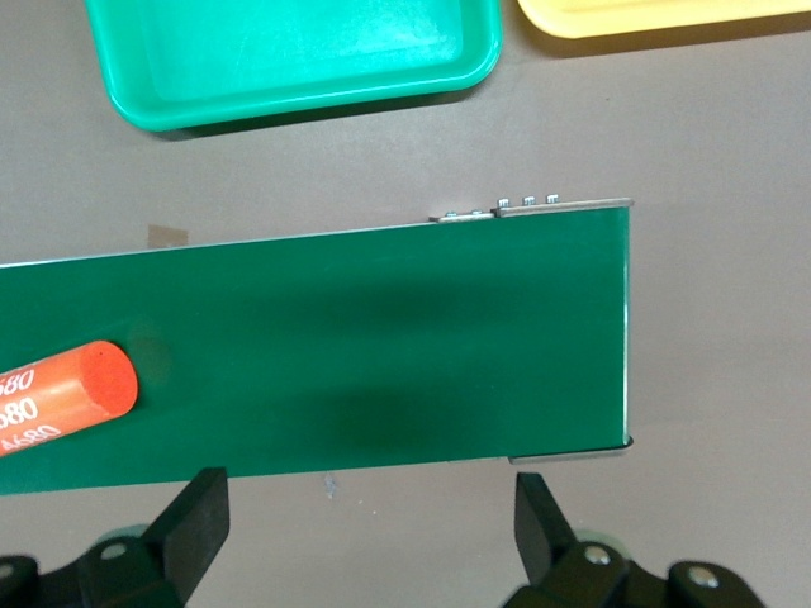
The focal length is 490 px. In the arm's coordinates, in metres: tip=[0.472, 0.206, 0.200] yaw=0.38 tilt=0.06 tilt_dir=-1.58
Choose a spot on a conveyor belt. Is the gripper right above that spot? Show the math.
Conveyor belt: pixel (379, 355)
Spot straight below the gripper: (393, 366)
Error right in the image ≈ -0.008 m
Error up in the image ≈ 0.007 m
Image right, in the arm's axes = (cos(yaw), sin(yaw)) = (cos(0.38), sin(0.38)) = (0.929, 0.371)
Image up, in the arm's axes = (-sin(yaw), cos(yaw)) = (-0.371, 0.929)
Move = error right × image right + error up × image up = -0.008 × (0.929, 0.371) + 0.007 × (-0.371, 0.929) = (-0.010, 0.004) m
New position = tip + move = (0.472, 0.206) + (-0.010, 0.004) = (0.462, 0.210) m
Length of the move = √((-0.010)² + 0.004²) = 0.011 m
Lined up (within 0.02 m)? 0.011 < 0.02, so yes
